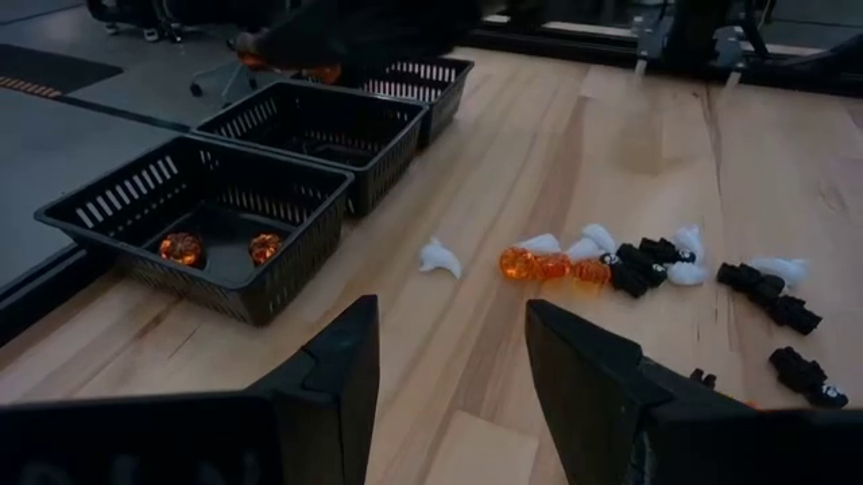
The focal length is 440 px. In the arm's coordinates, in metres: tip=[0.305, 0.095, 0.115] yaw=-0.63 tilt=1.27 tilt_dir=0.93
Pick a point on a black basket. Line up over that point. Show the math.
Black basket: at (211, 189)
Spot straight below the gripper: below the picture
Offset right in the picture ~ -0.182 m
Offset up in the picture ~ 0.220 m
Picture right, in the arm's axes = (cos(yaw), sin(yaw)) = (cos(-0.63), sin(-0.63)) = (0.808, -0.589)
Picture up, in the arm's axes = (-sin(yaw), cos(yaw)) = (0.589, 0.808)
Move = offset right * picture right + offset up * picture up = -0.182 * (0.808, -0.589) + 0.220 * (0.589, 0.808) = (-0.017, 0.285) m
Goal = tip + move = (0.305, 0.095) + (-0.017, 0.285) = (0.288, 0.380) m
Distance to move = sqrt((-0.017)**2 + 0.285**2) = 0.286 m
Lined up before the move (within 0.02 m)? 0.286 >= 0.02, so no
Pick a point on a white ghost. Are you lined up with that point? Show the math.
White ghost: at (436, 256)
Spot straight below the gripper: below the picture
Offset right in the picture ~ -0.008 m
Offset up in the picture ~ 0.149 m
Picture right, in the arm's axes = (cos(yaw), sin(yaw)) = (cos(-0.63), sin(-0.63)) = (0.808, -0.589)
Picture up, in the arm's axes = (-sin(yaw), cos(yaw)) = (0.589, 0.808)
Move = offset right * picture right + offset up * picture up = -0.008 * (0.808, -0.589) + 0.149 * (0.589, 0.808) = (0.081, 0.125) m
Goal = tip + move = (0.305, 0.095) + (0.081, 0.125) = (0.386, 0.220) m
Distance to move = sqrt(0.081**2 + 0.125**2) = 0.149 m
Lined up (within 0.02 m)? 0.149 >= 0.02, so no
